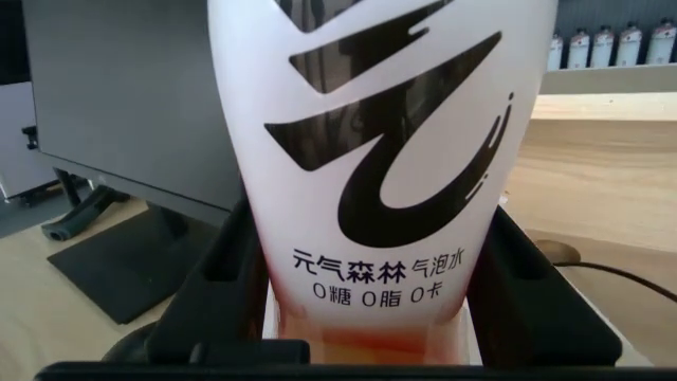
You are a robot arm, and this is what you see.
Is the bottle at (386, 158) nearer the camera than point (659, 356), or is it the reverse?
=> bottle at (386, 158)
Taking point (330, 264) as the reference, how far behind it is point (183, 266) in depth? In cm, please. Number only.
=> 31.9
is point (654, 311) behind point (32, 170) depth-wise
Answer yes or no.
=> No.
